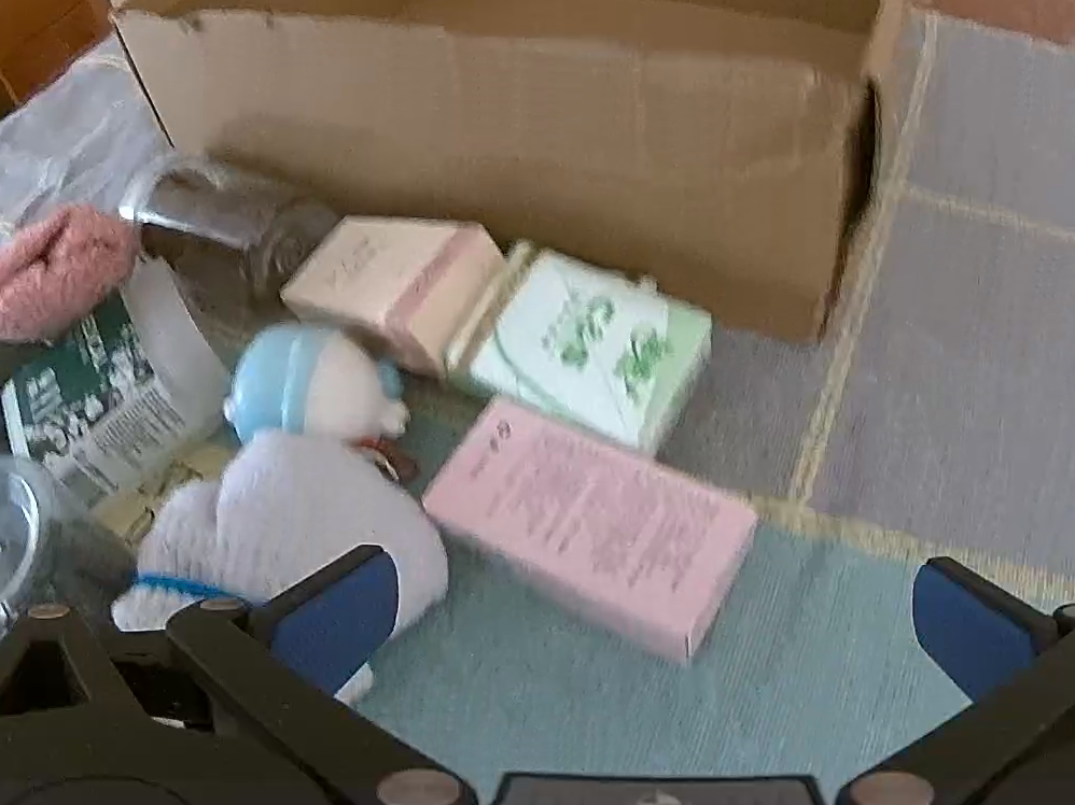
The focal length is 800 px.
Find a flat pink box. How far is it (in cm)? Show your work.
Location: (589, 524)
Endpoints: (549, 593), (625, 448)
Apparent span = √((625 − 549)² + (593 − 448)²) = 164 px
True span ≈ 4.2 cm
Depth = focal length × true span / apparent span = 800 × 4.2 / 164 = 20.5 cm
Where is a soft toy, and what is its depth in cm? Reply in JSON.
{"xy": [298, 497], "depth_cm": 18.9}
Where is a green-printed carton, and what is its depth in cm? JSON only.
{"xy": [595, 352], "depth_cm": 21.8}
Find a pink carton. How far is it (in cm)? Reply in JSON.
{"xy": [395, 287], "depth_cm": 23.0}
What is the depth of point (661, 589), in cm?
18.6
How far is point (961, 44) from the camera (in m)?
0.38
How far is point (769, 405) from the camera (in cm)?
24.9
